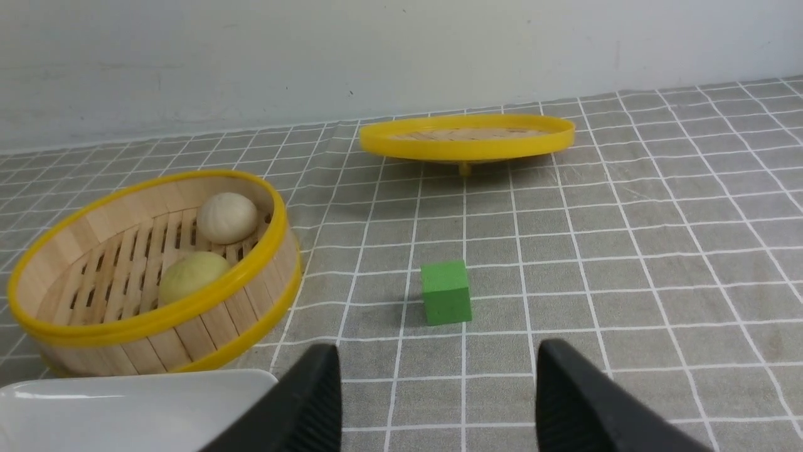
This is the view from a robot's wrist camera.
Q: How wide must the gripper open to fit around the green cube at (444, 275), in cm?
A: approx. 3.4 centimetres
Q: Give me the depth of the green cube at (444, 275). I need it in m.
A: approx. 0.427 metres
